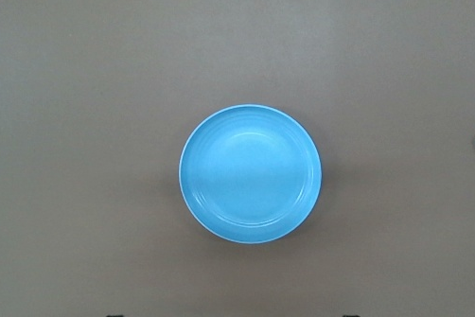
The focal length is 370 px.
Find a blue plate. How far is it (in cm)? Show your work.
Pixel: (249, 167)
Edges: (179, 173), (321, 173)
Size in pixels = 321 - 179 = 142 px
True size: about 19.6 cm
Distance from the camera = focal length * true size / size in pixels = 370 * 19.6 / 142 = 51.1 cm
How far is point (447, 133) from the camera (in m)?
0.51
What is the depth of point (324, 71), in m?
0.49
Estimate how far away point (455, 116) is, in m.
0.51
